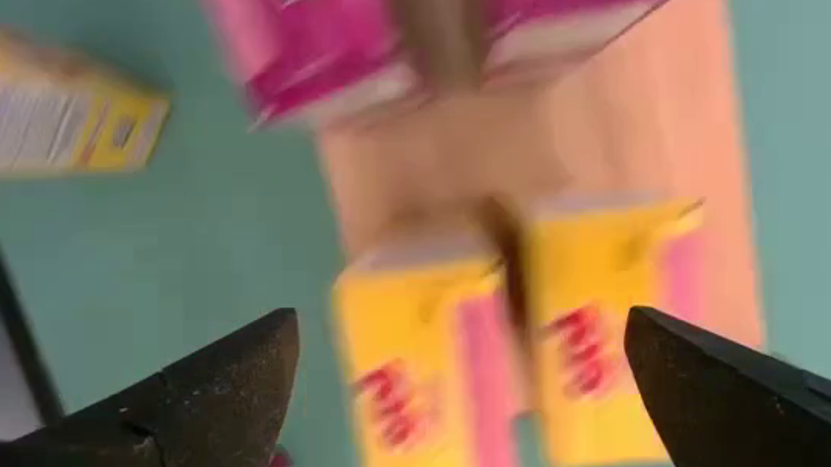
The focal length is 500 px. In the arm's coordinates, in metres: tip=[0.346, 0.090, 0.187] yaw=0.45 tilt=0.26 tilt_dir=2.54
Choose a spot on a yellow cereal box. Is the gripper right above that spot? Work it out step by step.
Yellow cereal box: pixel (39, 115)
Spot straight below the gripper: (482, 319)
Error right in the picture ≈ -0.175 m
Error up in the picture ≈ 0.061 m
Picture right, in the arm's axes = (cos(yaw), sin(yaw)) = (cos(0.45), sin(0.45)) = (0.900, 0.435)
Picture up, in the arm's axes = (-sin(yaw), cos(yaw)) = (-0.435, 0.900)
Move = error right * picture right + error up * picture up = -0.175 * (0.900, 0.435) + 0.061 * (-0.435, 0.900) = (-0.184, -0.021) m
New position = tip + move = (0.346, 0.090) + (-0.184, -0.021) = (0.162, 0.069) m
Distance to move = sqrt((-0.184)^2 + (-0.021)^2) = 0.185 m
Lined up (within 0.02 m)? 0.185 >= 0.02, so no
